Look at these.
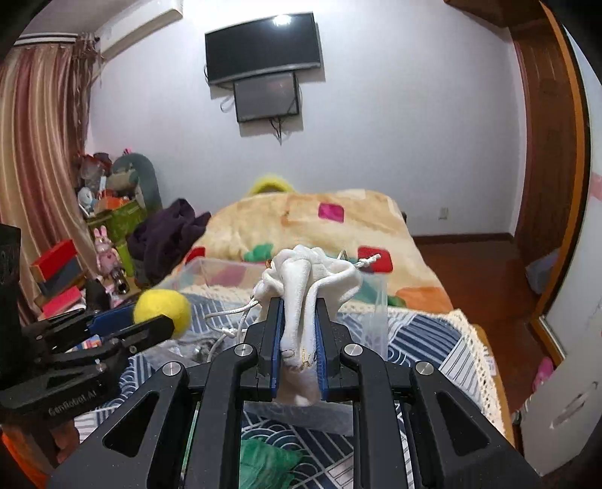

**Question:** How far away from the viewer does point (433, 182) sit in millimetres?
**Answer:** Maybe 1412 mm.

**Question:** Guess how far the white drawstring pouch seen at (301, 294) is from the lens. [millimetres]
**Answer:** The camera is 113 mm from the white drawstring pouch seen at (301, 294).

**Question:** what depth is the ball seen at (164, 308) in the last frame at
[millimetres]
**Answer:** That's 145 mm.

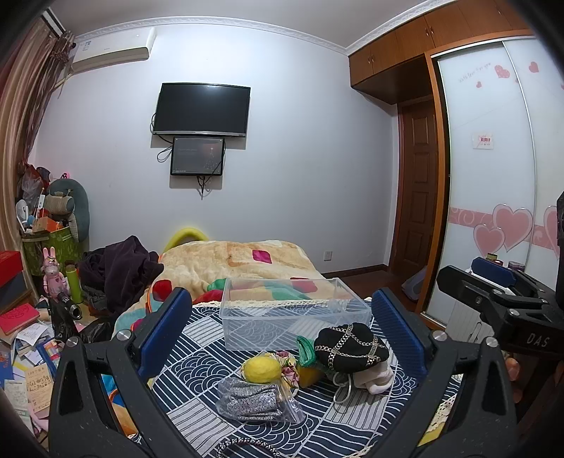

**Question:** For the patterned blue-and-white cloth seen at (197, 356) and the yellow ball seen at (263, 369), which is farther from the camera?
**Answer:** The patterned blue-and-white cloth is farther.

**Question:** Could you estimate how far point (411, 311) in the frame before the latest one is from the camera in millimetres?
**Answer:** Its depth is about 281 mm.

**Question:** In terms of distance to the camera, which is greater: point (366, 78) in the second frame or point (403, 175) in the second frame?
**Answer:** Point (403, 175) in the second frame, it's more distant.

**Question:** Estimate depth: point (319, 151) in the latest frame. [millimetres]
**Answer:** Close to 1875 mm.

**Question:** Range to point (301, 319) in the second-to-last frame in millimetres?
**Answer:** About 107 mm from the camera.

